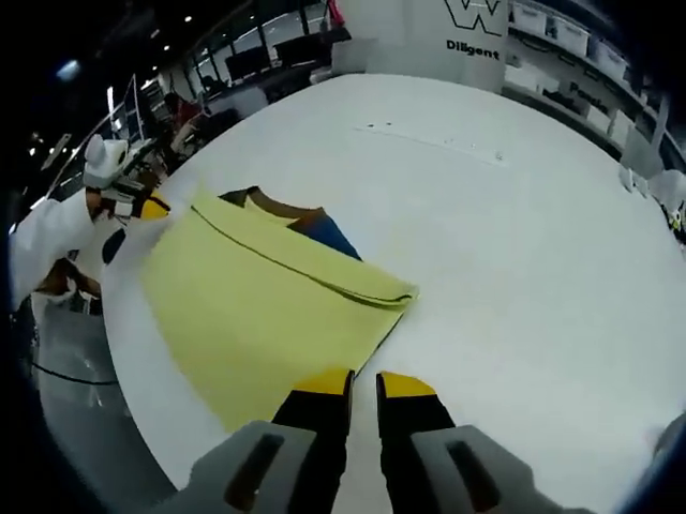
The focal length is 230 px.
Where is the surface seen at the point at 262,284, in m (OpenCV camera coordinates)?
(-0.084, 0.015, 0.191)

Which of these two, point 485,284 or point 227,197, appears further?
point 227,197

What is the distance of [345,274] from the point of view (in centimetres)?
18.4

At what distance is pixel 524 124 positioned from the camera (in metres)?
0.354

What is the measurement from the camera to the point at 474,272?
17.6 cm

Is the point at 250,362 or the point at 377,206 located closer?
the point at 250,362

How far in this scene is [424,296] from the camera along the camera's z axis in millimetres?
171

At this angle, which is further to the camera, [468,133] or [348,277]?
[468,133]

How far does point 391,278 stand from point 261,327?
11.3 centimetres

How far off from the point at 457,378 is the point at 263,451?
0.135 metres

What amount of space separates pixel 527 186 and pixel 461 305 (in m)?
0.218

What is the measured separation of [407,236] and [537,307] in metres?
0.140

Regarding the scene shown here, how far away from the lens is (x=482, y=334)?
0.147 m

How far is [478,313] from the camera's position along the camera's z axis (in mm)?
157

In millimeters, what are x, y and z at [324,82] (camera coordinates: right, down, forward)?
(-124, -736, 673)

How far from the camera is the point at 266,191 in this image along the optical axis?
275 mm

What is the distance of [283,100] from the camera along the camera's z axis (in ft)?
1.942

